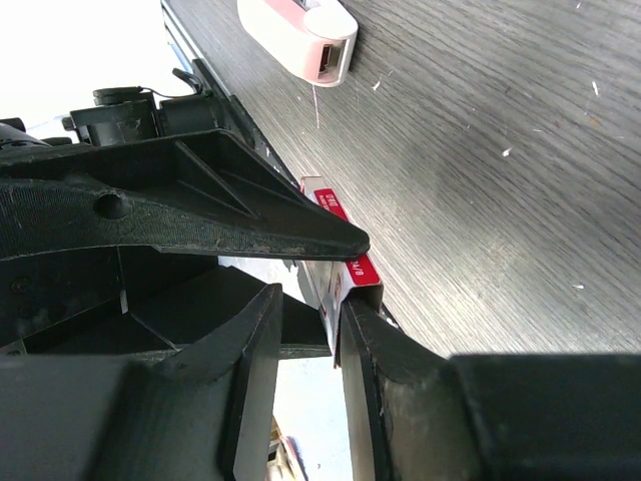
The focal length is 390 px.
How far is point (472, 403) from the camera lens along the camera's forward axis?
32 millimetres

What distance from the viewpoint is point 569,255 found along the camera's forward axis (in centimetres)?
12.4

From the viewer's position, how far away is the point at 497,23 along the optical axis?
124mm

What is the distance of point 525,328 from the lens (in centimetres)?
14.8

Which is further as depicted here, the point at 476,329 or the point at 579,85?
the point at 476,329

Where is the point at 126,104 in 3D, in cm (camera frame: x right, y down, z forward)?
(-18.3, -13.6, 37.9)

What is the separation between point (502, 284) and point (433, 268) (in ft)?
0.132

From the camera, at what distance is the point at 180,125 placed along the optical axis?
0.422m

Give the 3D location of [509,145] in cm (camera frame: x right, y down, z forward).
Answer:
(6.6, -3.4, 13.2)

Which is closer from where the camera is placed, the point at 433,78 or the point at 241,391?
the point at 241,391

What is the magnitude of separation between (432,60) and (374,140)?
56mm

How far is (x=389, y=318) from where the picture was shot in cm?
24.3

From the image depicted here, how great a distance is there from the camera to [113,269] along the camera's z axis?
148mm

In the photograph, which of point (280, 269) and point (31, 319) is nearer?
point (31, 319)

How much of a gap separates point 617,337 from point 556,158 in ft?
0.186

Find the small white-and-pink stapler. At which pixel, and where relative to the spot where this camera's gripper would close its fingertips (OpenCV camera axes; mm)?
[301,34], offset (-4, -114, 29)

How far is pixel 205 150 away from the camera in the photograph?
156 mm

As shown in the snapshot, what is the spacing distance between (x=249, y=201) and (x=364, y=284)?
0.050 m
